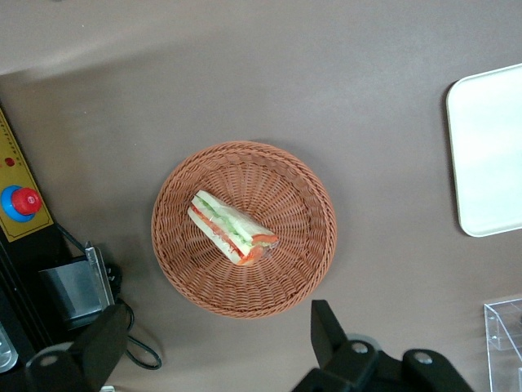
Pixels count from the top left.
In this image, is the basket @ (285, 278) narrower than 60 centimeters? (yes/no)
yes
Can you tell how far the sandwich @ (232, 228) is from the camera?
Close to 45.6 centimeters.
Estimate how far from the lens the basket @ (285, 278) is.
55.3 centimeters.
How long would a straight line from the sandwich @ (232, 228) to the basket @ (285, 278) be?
I get 16.1 centimeters.
